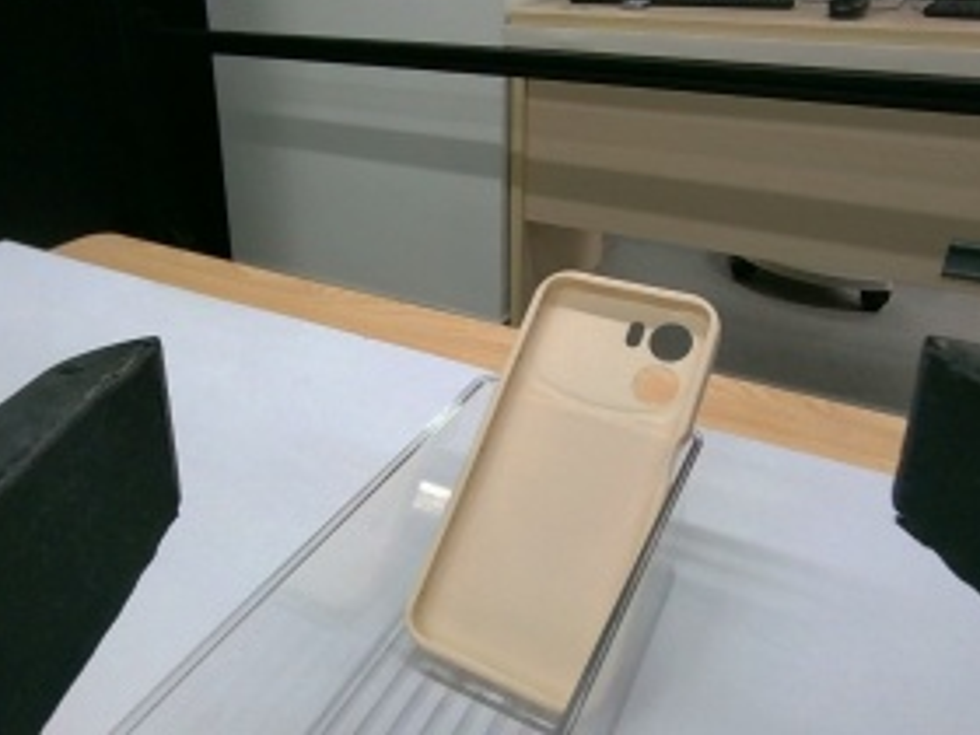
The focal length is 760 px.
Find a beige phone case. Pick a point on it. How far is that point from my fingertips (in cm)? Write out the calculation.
Where the fingertips would meet: pixel (527, 358), depth ≈ 11.2 cm
Beige phone case: pixel (565, 484), depth ≈ 30.0 cm
Ahead = object depth − fingertip depth = 30.0 − 11.2 = 18.8 cm
Right of the fingertips ≈ 3.0 cm
Down from the fingertips ≈ 6.1 cm
Straight-line distance = √(ahead² + right² + down²) = √(18.8² + 3.0² + 6.1²) = 20.0 cm
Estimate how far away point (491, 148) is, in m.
1.57
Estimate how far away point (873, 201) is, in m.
1.29
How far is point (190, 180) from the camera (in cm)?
164.1
